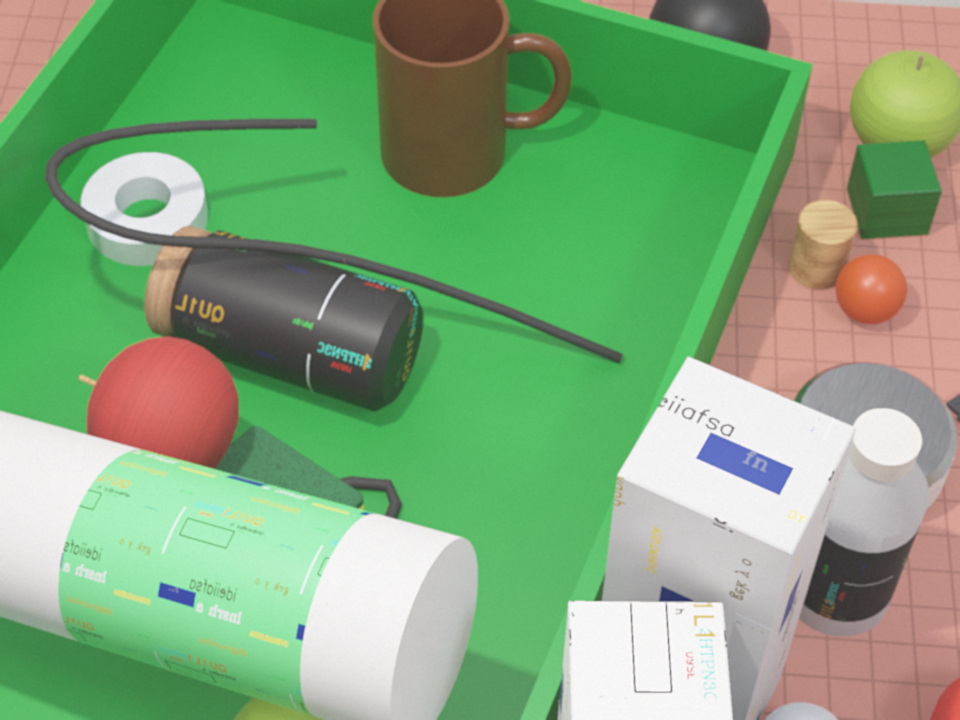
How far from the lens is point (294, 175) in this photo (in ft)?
3.48

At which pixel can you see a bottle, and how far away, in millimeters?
[868,527], 806 millimeters

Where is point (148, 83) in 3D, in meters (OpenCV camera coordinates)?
(-0.203, -0.169, 1.104)

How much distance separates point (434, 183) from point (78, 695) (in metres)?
0.36

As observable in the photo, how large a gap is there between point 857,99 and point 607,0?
0.19m

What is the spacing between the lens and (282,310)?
919 millimetres

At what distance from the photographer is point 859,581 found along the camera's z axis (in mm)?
839

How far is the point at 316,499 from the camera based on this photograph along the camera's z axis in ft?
2.51

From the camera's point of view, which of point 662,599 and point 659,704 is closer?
point 659,704

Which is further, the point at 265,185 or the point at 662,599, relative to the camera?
the point at 265,185

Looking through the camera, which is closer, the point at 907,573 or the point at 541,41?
the point at 907,573

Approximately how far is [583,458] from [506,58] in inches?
9.07

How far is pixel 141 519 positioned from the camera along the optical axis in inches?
29.51

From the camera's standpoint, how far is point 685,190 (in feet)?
3.46

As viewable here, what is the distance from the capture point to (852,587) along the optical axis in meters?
0.84

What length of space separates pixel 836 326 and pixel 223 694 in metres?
0.39

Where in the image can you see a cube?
(893, 189)

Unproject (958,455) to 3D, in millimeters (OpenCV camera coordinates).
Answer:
(252, 50, 947)

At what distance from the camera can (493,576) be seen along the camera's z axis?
2.946ft
